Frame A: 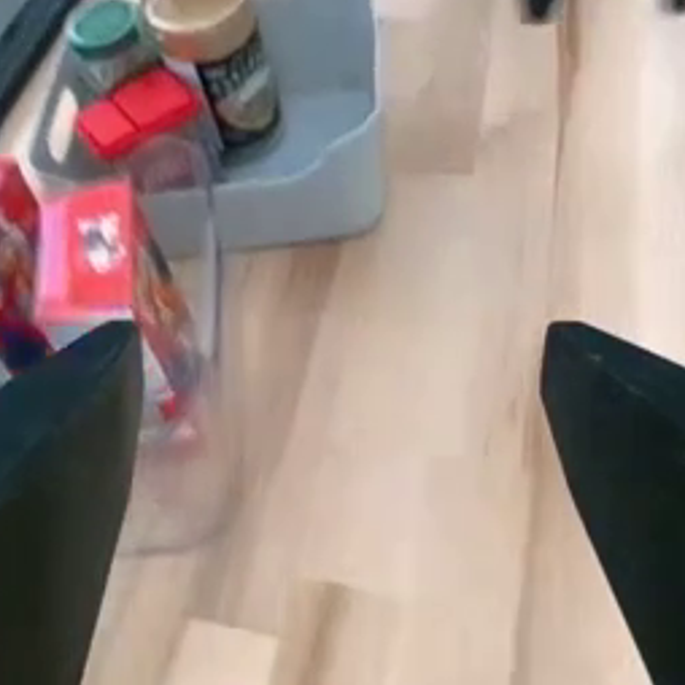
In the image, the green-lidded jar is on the left.
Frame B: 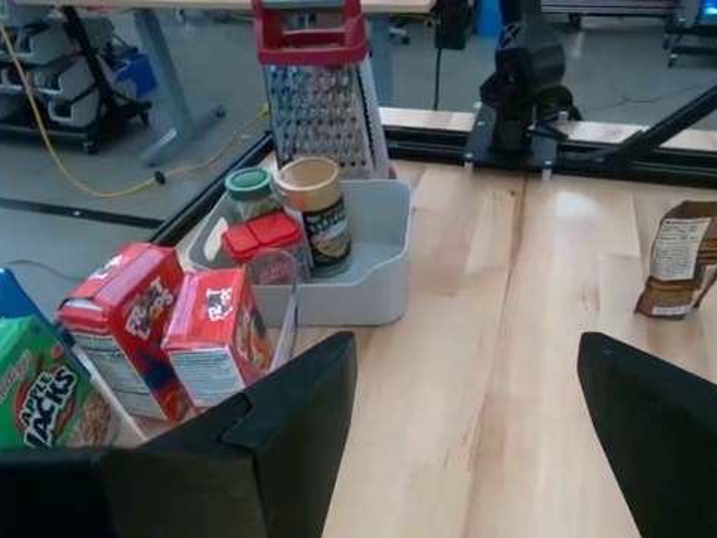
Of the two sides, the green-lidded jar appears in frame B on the left.
